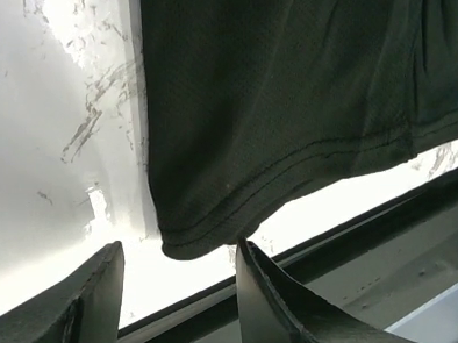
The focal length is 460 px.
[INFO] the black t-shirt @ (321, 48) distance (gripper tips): 3.4 inches
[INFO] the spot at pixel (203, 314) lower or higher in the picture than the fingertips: lower
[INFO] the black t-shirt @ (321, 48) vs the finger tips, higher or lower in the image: higher
